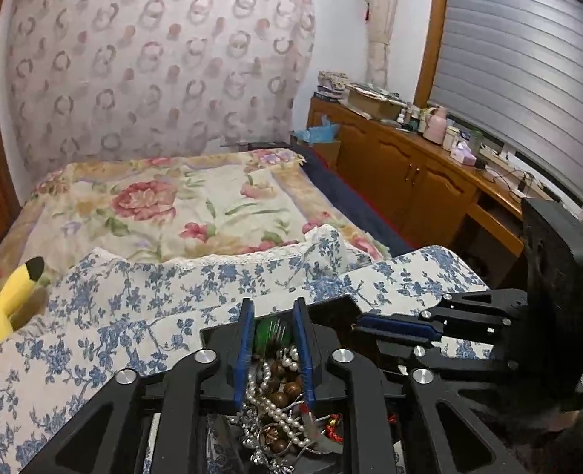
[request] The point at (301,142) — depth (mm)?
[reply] ~1792 mm
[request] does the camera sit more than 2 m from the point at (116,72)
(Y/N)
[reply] N
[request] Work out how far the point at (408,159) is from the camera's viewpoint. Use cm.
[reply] ~136.3 cm
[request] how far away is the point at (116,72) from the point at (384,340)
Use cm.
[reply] ~194.4 cm
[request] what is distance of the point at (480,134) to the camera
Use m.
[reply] ~1.199 m
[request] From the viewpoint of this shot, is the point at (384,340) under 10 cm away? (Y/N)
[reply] N
